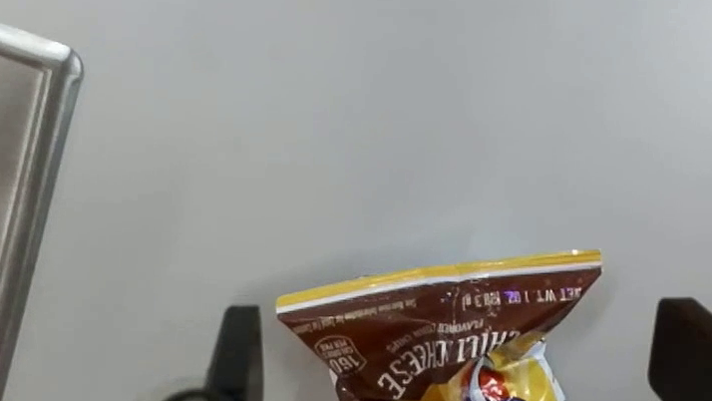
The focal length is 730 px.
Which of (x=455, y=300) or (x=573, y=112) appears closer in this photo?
(x=455, y=300)

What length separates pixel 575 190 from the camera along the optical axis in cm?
30.9

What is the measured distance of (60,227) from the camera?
0.986 ft

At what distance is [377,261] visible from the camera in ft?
1.02

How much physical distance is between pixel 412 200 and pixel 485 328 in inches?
2.54

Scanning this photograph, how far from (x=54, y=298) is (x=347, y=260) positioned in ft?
0.42

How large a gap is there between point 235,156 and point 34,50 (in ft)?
0.29

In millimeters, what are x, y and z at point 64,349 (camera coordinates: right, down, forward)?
(-130, 66, 314)

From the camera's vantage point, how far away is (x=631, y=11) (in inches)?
11.50

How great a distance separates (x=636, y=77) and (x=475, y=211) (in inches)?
3.22

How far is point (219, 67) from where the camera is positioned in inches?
11.33

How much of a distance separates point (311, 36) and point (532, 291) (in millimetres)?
129

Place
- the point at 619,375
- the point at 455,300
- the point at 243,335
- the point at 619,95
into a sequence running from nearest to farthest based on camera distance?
the point at 243,335
the point at 455,300
the point at 619,95
the point at 619,375

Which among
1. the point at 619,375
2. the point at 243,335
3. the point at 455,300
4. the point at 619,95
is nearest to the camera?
the point at 243,335

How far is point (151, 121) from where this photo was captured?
0.956 feet

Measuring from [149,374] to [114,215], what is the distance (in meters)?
0.07

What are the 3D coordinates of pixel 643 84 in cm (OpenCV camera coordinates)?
(11.4, -4.6, 29.9)

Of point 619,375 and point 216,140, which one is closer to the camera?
point 216,140

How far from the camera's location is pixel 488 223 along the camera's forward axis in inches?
12.21

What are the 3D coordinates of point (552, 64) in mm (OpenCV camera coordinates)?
(77, -53, 295)

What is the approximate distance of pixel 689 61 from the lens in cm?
29.8

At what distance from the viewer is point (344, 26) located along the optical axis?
287 mm

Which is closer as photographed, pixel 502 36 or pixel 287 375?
pixel 502 36
